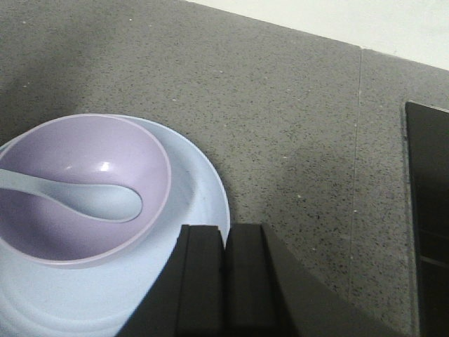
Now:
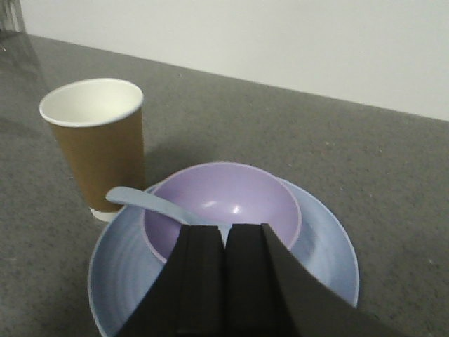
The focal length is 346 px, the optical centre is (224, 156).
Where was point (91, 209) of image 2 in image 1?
out of view
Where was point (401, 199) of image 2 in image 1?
[280, 132]
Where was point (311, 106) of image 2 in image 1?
[199, 22]
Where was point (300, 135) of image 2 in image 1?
[186, 62]
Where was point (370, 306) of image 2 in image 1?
hidden
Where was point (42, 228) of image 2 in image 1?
out of view
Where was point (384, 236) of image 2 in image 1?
[260, 173]
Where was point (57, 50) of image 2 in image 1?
out of view
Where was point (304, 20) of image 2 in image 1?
out of view
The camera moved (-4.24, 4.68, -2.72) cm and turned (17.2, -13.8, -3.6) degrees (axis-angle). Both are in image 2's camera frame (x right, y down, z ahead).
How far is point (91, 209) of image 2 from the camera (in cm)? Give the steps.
Same point in image 1: out of view, so can't triangulate
Depth by eye ≈ 36.9 cm
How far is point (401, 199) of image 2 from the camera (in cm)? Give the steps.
Same point in image 1: (280, 132)
Lens distortion: small
Corrected for the turn = (280, 132) rotated by (-17.2, 13.8, 3.6) degrees = (372, 247)
Disparity in y = 247 - 199 = 48 px
Pixels from centre = 247 - 156 = 91 px
Depth = (focal length × move down - pixels from centre × move ahead) / disparity = (346 × 4.68 - 91 × (-2.72)) / 48 = (1619.28 - (-247.52)) / 48 = 1866.8 / 48 = 38.9 cm
